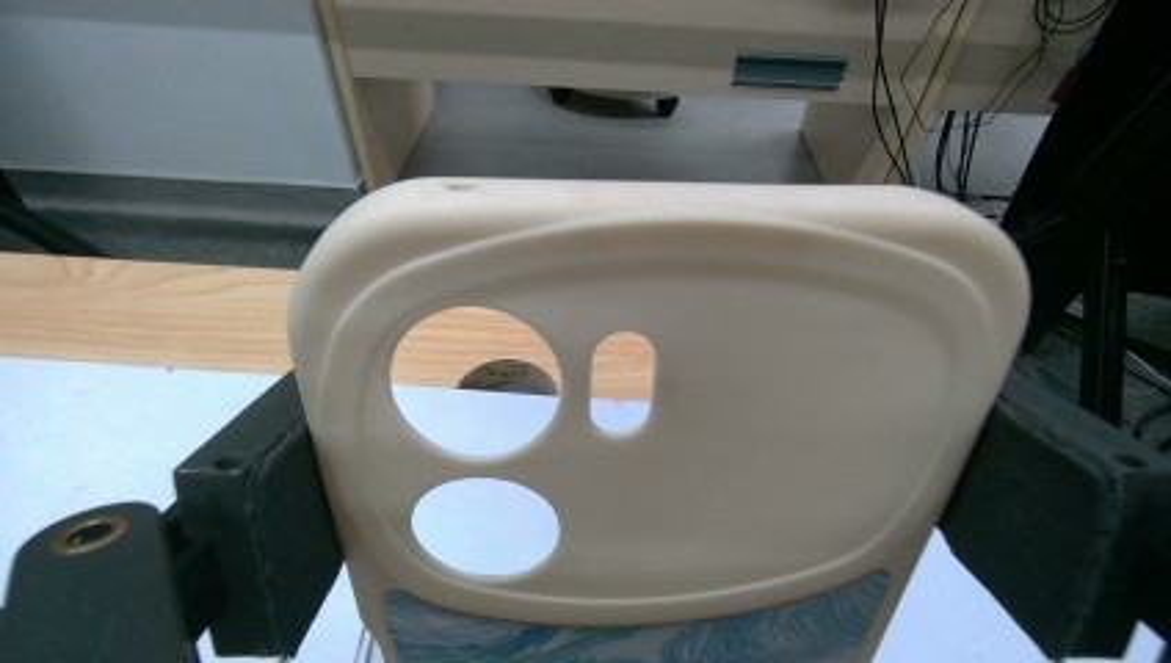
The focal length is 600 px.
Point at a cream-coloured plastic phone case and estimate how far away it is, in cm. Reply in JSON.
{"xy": [824, 302], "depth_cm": 6.5}
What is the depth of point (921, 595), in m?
0.205
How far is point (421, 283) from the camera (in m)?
0.063
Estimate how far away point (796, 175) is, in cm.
164.2
